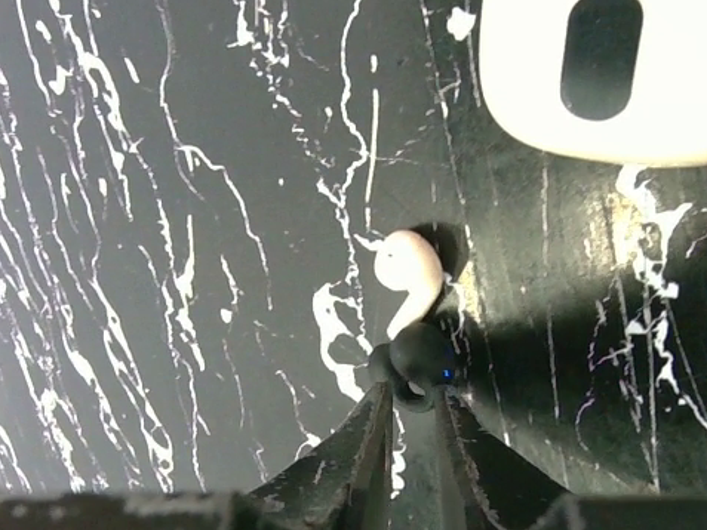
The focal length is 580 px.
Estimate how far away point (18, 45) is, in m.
0.259
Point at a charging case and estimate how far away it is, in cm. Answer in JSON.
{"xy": [651, 64], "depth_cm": 8.5}
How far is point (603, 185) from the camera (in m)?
0.118
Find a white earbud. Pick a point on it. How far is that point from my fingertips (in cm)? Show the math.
Where the fingertips would meet: pixel (410, 398), depth ≈ 14.9 cm
White earbud: pixel (406, 265), depth ≈ 14.3 cm
Forward = object depth - fingertip depth = 14.3 - 14.9 = -0.6 cm
Right of the fingertips ≈ -0.1 cm
Down from the fingertips ≈ -3.3 cm
Distance = √(forward² + right² + down²) = √((-0.6)² + (-0.1)² + (-3.3)²) = 3.4 cm
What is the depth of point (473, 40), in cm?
12.7
